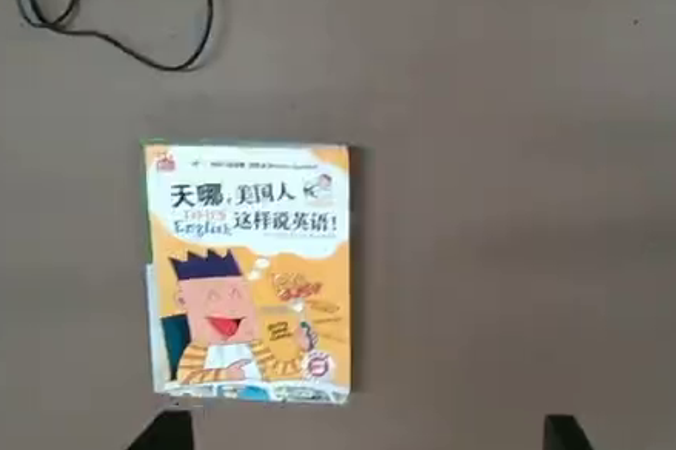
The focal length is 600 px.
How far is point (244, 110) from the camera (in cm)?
52.6
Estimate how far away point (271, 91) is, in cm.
52.3
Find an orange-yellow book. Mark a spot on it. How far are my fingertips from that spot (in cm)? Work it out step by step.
Where the fingertips would meet: pixel (371, 422), depth ≈ 15.6 cm
Orange-yellow book: pixel (251, 270), depth ≈ 53.0 cm
Ahead = object depth − fingertip depth = 53.0 − 15.6 = 37.4 cm
Right of the fingertips ≈ -12.6 cm
Down from the fingertips ≈ -1.4 cm
Straight-line distance = √(ahead² + right² + down²) = √(37.4² + (-12.6)² + (-1.4)²) = 39.5 cm
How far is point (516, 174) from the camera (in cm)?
53.3
